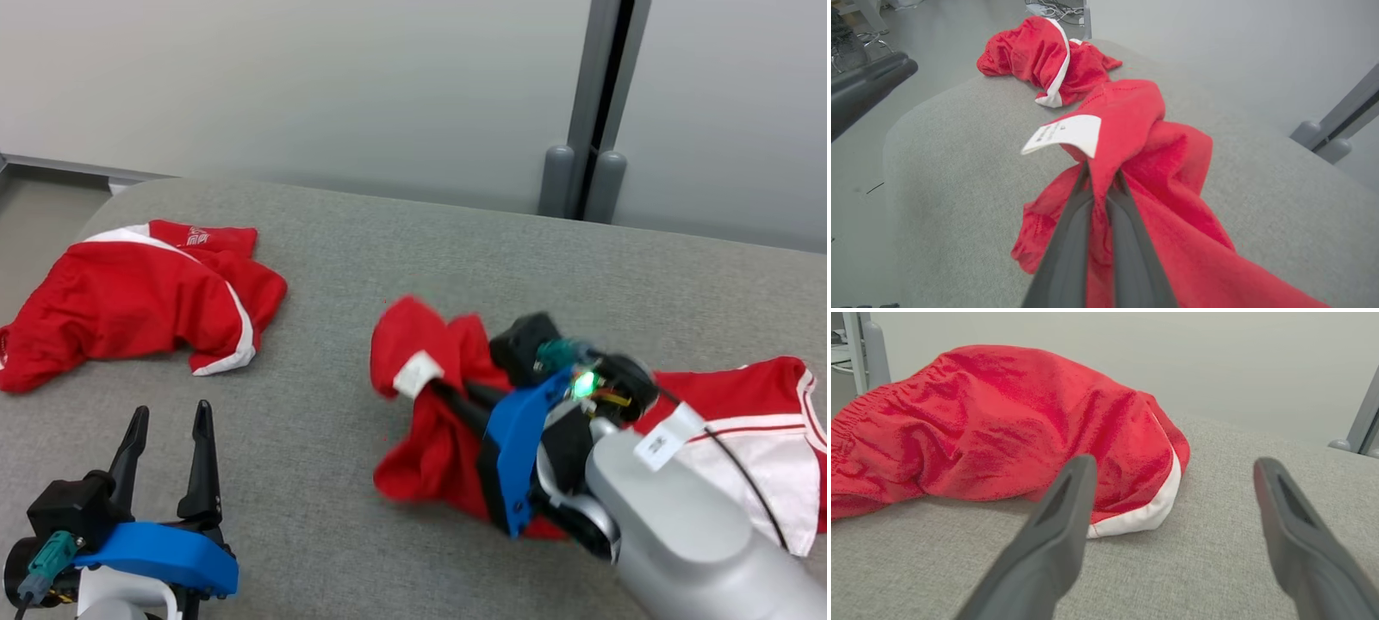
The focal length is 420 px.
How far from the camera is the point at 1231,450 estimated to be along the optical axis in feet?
1.275

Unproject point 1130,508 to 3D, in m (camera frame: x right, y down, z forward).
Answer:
(0.016, 0.026, 0.265)

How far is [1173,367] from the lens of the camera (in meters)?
0.753

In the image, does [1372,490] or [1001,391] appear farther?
[1372,490]

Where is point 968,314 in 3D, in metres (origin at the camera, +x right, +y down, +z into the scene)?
(-0.261, -0.294, 0.854)

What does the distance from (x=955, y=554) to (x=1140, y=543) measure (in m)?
0.110

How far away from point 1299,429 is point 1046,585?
0.742m

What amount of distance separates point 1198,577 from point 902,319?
0.888m

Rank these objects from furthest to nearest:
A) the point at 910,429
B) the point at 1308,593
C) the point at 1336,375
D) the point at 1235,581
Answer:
the point at 1336,375 > the point at 910,429 > the point at 1235,581 > the point at 1308,593

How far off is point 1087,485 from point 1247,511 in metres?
0.237

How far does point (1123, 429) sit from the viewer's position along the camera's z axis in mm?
262

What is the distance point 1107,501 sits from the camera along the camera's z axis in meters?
0.275

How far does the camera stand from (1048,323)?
2.634 feet

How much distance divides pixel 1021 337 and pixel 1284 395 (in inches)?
19.85

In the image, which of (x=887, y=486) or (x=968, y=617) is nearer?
(x=968, y=617)

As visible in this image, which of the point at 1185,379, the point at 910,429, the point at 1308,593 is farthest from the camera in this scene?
the point at 1185,379

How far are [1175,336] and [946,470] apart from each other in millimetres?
534

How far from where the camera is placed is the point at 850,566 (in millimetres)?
267

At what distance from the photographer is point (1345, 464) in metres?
0.381

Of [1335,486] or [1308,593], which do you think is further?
[1335,486]

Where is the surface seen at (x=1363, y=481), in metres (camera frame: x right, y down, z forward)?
(0.238, 0.017, 0.357)

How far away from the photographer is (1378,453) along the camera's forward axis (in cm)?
68.8

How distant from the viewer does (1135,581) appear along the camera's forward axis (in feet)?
0.830
